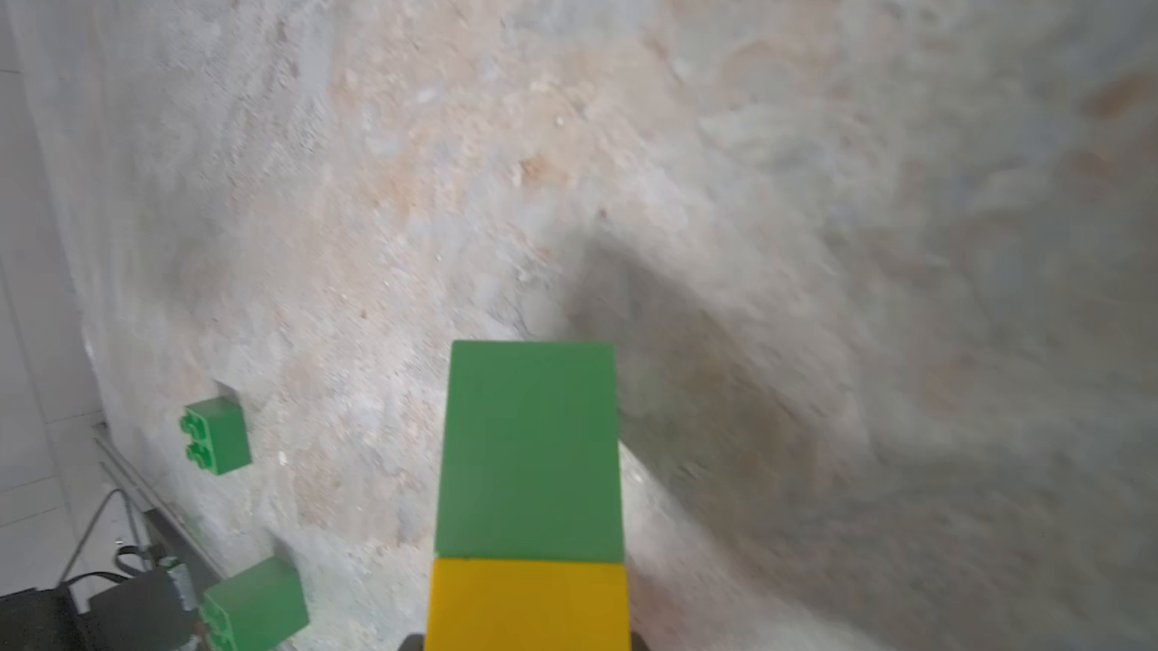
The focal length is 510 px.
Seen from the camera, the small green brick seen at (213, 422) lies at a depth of 10.7 in.
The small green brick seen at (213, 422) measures 1.3 in across.
